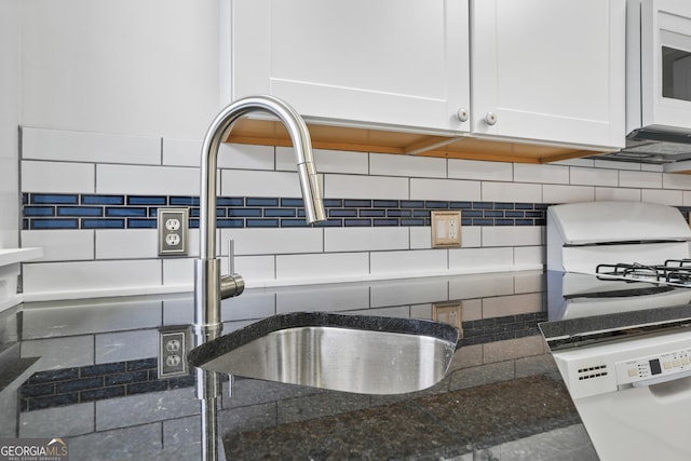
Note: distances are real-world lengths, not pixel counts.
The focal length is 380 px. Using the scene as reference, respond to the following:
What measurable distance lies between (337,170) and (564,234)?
0.86m

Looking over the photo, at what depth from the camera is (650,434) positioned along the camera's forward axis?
0.77m

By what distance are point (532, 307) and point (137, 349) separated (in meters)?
0.81

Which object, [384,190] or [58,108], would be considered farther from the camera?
[384,190]

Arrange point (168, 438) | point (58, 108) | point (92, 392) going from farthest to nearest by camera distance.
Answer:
point (58, 108) → point (92, 392) → point (168, 438)

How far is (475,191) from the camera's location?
55.9 inches

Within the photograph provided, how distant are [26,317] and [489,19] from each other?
132cm

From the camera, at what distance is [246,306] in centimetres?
90

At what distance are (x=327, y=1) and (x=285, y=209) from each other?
56cm

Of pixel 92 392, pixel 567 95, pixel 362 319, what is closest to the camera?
pixel 92 392

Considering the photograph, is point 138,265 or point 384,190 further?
point 384,190

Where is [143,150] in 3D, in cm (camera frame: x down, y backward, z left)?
(-21, -103, 54)

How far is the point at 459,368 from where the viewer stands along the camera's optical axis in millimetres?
508

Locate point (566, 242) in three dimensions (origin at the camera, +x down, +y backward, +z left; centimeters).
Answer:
(4, -139, -80)

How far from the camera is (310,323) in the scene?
0.84 metres

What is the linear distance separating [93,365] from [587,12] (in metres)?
1.54

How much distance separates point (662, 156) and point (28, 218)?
7.37ft

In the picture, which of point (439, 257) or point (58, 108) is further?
point (439, 257)

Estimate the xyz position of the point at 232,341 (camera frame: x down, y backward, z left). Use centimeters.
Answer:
(20, -68, 20)

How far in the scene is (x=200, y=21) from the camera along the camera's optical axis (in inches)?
42.8

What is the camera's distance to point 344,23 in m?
0.92

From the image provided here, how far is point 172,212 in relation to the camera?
41.1 inches

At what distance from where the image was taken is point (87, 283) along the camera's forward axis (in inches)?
38.5
